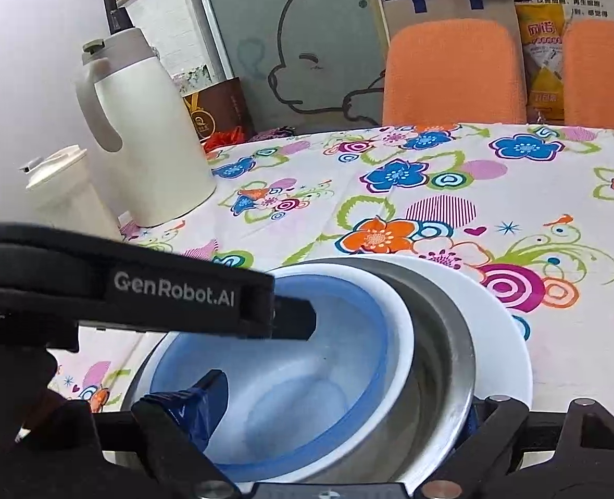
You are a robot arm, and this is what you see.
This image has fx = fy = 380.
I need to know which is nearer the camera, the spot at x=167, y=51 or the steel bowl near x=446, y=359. the steel bowl near x=446, y=359
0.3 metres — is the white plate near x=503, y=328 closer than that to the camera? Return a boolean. true
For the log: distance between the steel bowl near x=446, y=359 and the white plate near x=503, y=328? 0.037 metres
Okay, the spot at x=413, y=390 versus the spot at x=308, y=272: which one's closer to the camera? the spot at x=413, y=390
